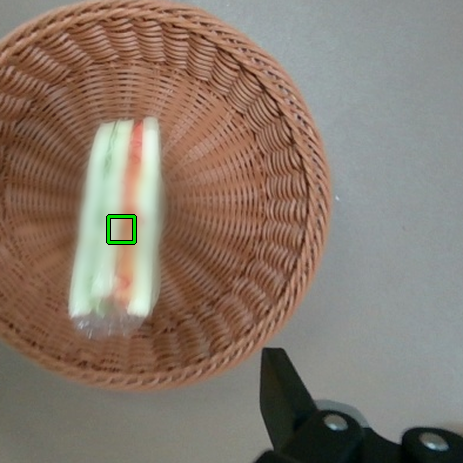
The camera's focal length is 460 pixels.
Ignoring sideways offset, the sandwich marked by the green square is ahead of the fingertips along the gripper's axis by 5.3 inches.
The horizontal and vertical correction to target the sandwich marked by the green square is 0.6 inches to the left and 0.7 inches up.
